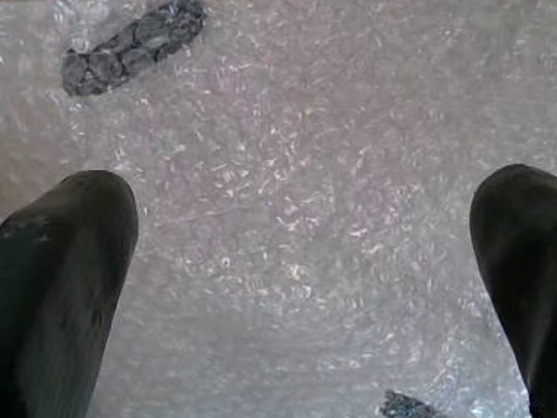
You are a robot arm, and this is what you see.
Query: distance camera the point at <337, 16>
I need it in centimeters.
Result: 19
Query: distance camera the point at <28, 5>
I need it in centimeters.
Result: 18
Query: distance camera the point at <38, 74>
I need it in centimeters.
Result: 19
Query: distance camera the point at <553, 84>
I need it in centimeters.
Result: 21
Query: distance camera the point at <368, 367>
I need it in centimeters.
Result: 28
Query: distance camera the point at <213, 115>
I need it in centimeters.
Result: 21
